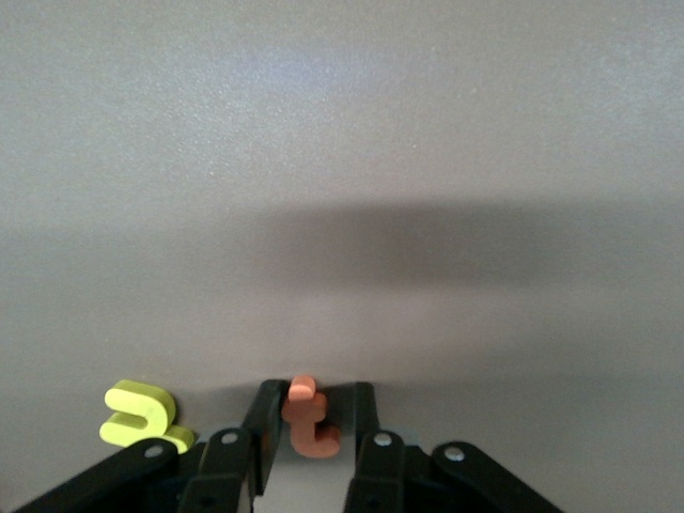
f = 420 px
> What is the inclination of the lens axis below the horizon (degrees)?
79°.
